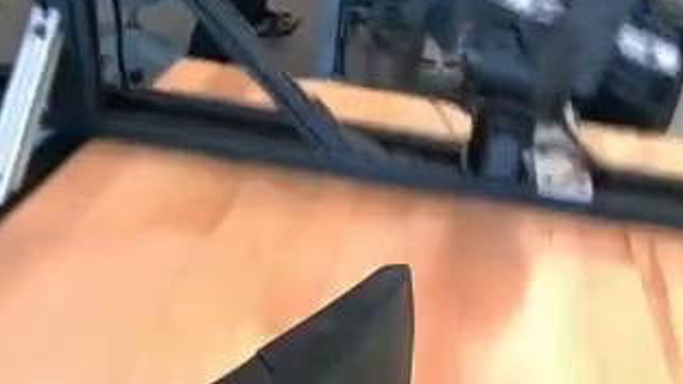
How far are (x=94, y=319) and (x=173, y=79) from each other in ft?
1.163

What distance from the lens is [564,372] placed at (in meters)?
0.452

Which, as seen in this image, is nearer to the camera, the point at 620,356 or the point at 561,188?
the point at 620,356

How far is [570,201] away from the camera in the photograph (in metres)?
0.607

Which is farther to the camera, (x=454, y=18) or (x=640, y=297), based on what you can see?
(x=640, y=297)

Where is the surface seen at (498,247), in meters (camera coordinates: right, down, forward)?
(0.128, 0.045, 0.566)

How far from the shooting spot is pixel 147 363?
44.8cm

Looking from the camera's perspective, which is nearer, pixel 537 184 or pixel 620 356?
pixel 620 356

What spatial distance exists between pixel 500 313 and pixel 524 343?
32mm

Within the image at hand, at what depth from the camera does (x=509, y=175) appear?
606 mm

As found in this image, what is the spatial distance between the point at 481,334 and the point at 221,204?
23.8cm

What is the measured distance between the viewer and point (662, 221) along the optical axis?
1.985 ft

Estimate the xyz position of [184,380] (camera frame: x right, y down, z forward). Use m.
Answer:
(-0.088, 0.109, 0.437)

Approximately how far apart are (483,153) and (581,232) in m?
0.109

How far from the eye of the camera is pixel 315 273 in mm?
528

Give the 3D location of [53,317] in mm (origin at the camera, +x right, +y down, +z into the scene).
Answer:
(-173, 77, 478)

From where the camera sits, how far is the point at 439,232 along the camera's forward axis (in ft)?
1.903

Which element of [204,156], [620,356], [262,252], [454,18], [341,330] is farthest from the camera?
[204,156]

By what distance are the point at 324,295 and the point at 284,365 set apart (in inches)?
17.12

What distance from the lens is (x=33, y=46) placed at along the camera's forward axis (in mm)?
613

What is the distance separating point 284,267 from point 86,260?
5.21 inches

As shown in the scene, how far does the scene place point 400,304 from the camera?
0.097m

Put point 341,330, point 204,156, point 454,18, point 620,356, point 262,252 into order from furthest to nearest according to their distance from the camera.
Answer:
point 204,156, point 262,252, point 620,356, point 454,18, point 341,330
